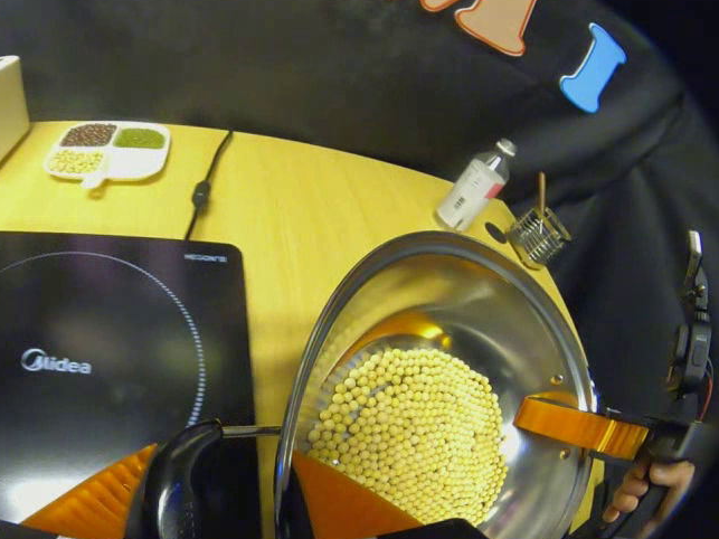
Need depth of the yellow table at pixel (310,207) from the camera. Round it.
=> The yellow table at pixel (310,207) has a depth from the camera of 44 cm.
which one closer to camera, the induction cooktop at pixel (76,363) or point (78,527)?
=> For the induction cooktop at pixel (76,363) versus point (78,527), closer to the camera is point (78,527).
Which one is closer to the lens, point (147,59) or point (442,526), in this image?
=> Looking at point (147,59) and point (442,526), the camera sits closer to point (442,526).
